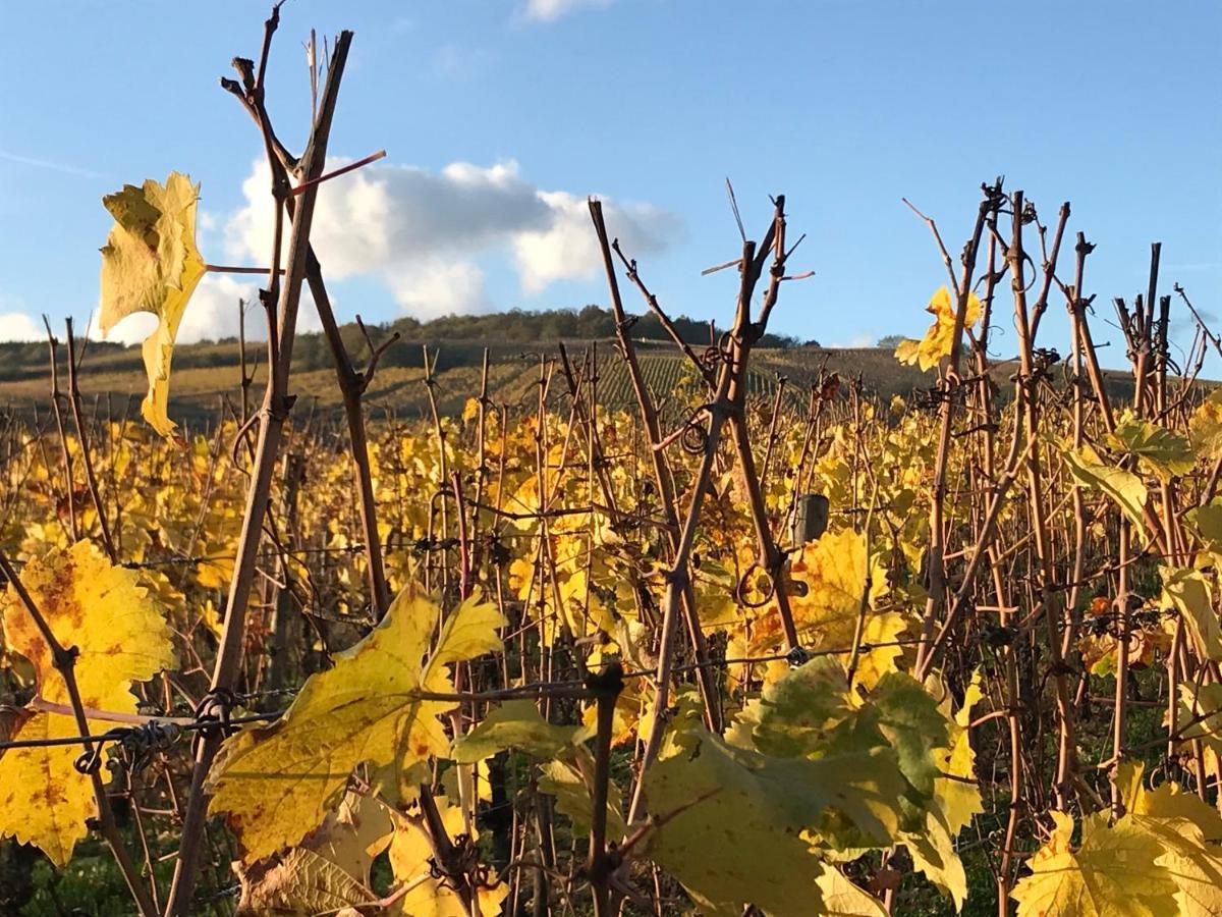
Q: Tell me the distance from the viewpoint to the bare vine cane at pixel x=698, y=489.
A: Roughly 1.24m from the viewpoint.
Q: Where along the depth axis is the spot at pixel x=337, y=738, counting from the camera?
A: Looks like 1.10m.
Q: need distance the bare vine cane at pixel x=698, y=489 to the spot at pixel x=337, y=738
A: ~0.34m
